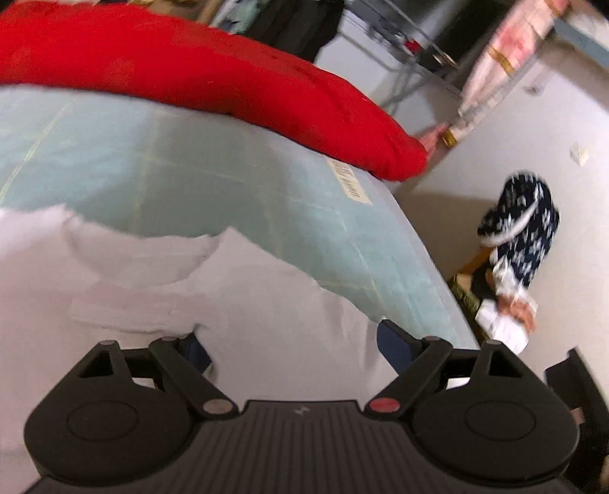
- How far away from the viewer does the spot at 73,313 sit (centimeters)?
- about 14.4cm
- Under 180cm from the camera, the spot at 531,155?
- yes
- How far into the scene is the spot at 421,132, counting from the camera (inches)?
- about 66.2in
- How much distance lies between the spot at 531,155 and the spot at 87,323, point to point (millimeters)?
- about 1648mm
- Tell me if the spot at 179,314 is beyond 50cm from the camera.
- no
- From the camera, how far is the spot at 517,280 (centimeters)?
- about 82.3cm
